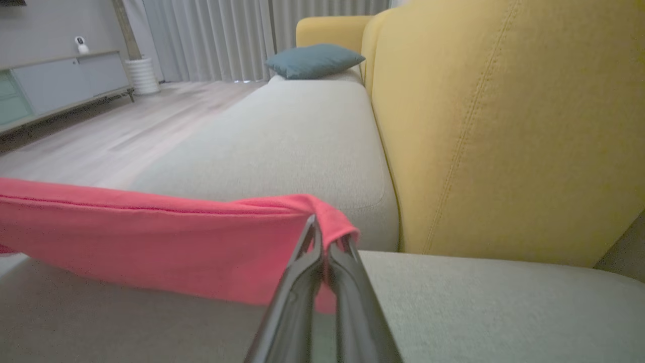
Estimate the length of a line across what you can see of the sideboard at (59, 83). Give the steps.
Real size: about 37.6 cm
Opposite edges: (54, 59), (66, 111)
Size in the image = sqrt((66 - 54)^2 + (111 - 59)^2) = 53 px
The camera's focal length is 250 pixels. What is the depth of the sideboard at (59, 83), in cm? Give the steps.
Distance from the camera = focal length * real size / size in the image = 250 * 37.6 / 53 = 177.4 cm
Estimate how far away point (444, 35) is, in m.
0.327
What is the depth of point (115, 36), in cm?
256.2
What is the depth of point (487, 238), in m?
0.353
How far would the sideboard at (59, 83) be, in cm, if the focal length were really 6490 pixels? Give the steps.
Distance from the camera = focal length * real size / size in the image = 6490 * 37.6 / 53 = 4604.2 cm
